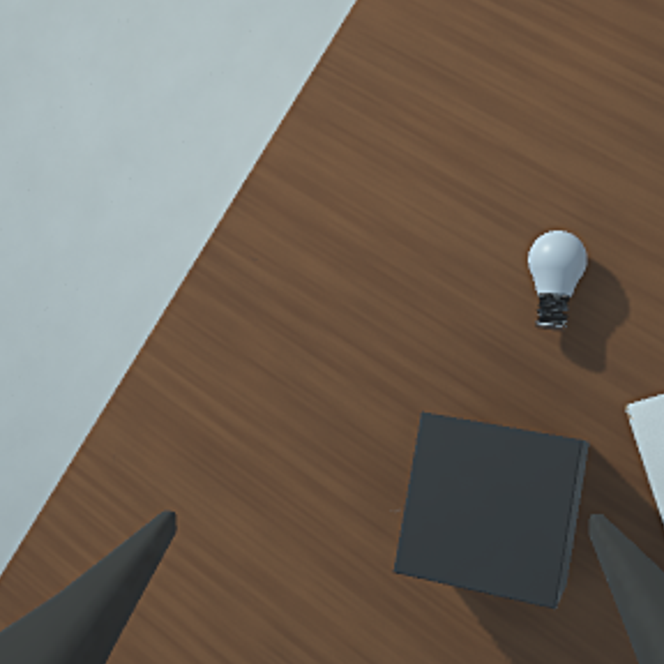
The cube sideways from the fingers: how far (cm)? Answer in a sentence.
Relative to the jaws, the side-to-side position of the cube is 3.1 cm to the right.
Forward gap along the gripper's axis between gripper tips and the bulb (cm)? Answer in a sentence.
The approach depth from the fingertips to the bulb is about 14.0 cm.
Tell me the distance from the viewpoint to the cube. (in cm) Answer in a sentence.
The range from the camera to the cube is 27.0 cm.
